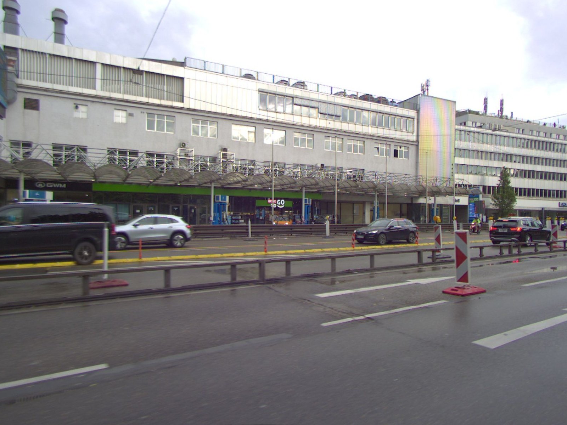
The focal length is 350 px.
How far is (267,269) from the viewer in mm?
9991

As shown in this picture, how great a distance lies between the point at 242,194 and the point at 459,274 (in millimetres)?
34275

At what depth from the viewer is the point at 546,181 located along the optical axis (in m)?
75.4

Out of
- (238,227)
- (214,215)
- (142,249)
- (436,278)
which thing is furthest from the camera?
(214,215)

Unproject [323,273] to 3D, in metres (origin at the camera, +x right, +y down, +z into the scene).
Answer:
(1.04, 1.55, 9.23)

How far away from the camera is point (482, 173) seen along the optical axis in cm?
6755

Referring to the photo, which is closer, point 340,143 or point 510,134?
point 340,143

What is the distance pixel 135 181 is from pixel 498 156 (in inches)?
2856

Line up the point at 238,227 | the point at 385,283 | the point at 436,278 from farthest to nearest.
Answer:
the point at 238,227 > the point at 436,278 > the point at 385,283

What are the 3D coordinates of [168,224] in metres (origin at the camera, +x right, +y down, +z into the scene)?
(-5.62, 0.56, 16.78)

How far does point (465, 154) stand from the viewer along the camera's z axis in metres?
71.8

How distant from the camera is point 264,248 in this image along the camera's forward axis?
14729 millimetres

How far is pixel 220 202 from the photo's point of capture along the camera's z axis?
32791mm

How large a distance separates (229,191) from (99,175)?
44.5ft

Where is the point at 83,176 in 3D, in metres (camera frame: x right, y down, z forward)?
(-18.18, -3.14, 30.75)

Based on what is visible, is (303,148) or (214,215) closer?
(214,215)

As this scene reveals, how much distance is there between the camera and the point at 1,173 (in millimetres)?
27914

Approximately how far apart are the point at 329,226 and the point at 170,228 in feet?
54.3

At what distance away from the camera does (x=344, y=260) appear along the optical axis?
1206cm

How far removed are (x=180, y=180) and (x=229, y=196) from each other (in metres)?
8.28

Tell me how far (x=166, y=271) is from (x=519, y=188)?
82.2 meters

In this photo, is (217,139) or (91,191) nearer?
(91,191)

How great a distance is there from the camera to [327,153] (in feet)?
152
